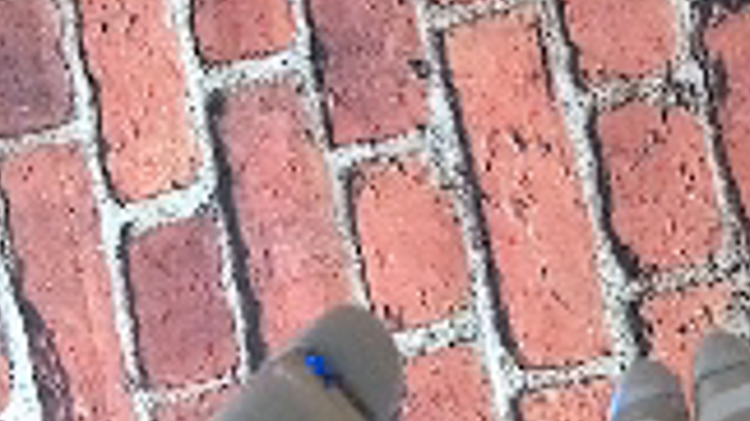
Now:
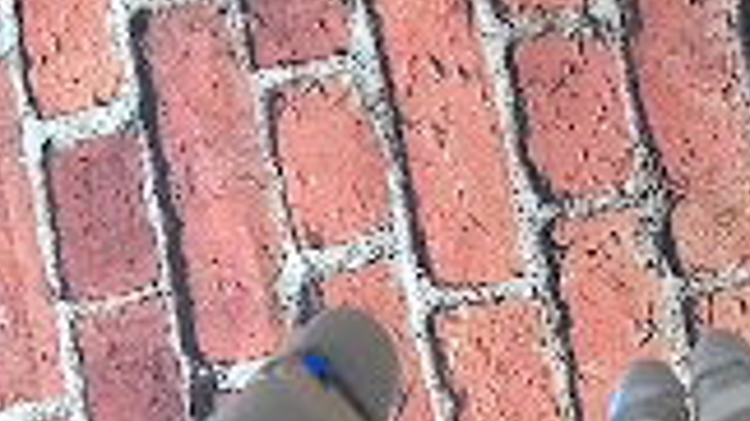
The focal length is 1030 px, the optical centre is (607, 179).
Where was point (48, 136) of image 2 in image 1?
[126, 221]
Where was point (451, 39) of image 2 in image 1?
[531, 111]
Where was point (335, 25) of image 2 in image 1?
[413, 100]
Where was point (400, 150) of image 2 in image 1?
[481, 227]
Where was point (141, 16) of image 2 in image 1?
[217, 97]
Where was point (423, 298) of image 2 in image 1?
[508, 380]
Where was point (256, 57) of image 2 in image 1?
[334, 136]
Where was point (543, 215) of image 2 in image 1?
[631, 290]
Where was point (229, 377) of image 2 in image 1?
out of view
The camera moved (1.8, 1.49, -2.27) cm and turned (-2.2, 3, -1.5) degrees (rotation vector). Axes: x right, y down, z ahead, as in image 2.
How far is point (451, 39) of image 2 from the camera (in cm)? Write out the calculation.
In image 1: (531, 111)
Lens distortion: small, but non-square pixels can throw off triangulation
Depth ≈ 57.0 cm
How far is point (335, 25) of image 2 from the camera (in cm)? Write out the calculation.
In image 1: (413, 100)
Lens distortion: small, but non-square pixels can throw off triangulation
Depth ≈ 57.3 cm
